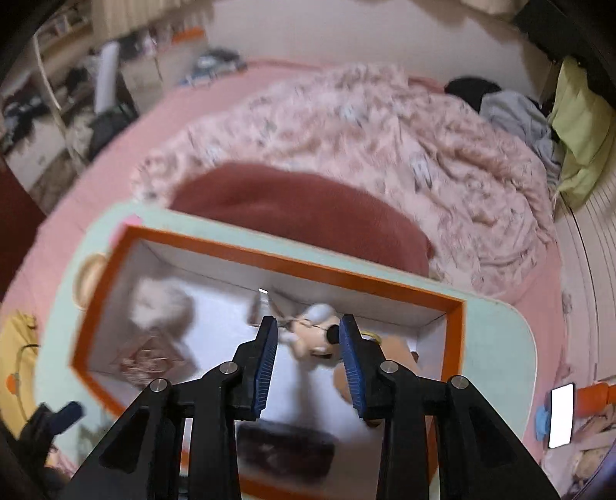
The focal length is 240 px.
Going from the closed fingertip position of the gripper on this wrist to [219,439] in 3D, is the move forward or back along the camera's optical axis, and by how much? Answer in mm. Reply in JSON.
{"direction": "back", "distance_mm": 85}

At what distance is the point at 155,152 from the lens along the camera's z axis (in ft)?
1.342

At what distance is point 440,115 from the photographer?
0.597 m

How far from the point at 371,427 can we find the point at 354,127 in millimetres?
482

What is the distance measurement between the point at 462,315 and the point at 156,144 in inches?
35.64

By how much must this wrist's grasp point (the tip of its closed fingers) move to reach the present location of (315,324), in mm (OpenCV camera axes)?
(3, 2, 13)

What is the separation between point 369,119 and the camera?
424mm

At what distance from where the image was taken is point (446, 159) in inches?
18.89

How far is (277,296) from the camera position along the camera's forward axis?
0.533 feet

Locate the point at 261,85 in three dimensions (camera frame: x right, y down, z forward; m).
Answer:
(-0.202, -0.765, 0.805)

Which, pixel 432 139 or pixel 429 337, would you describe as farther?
pixel 432 139

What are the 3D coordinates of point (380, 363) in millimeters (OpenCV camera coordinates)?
(27, 38, 79)

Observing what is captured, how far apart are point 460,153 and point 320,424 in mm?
714

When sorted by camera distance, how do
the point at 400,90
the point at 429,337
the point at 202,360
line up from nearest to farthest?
the point at 429,337
the point at 202,360
the point at 400,90

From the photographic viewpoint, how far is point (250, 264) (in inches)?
5.66

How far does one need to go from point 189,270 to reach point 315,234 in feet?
0.381

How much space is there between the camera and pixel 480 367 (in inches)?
5.78

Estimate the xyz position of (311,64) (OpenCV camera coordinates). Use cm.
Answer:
(1.8, -104.5, 93.4)

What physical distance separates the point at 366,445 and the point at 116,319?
21.4cm

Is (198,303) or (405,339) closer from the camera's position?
(405,339)

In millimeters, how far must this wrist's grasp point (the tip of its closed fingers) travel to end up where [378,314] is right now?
51

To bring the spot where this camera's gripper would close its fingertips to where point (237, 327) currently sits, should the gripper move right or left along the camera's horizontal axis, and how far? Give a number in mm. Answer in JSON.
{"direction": "left", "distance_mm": 56}

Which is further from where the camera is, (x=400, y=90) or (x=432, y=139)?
(x=400, y=90)

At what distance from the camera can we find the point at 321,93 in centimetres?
43.9

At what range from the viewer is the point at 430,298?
4.62 inches

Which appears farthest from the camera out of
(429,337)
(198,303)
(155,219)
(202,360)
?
(155,219)

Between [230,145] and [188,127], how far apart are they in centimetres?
15.9
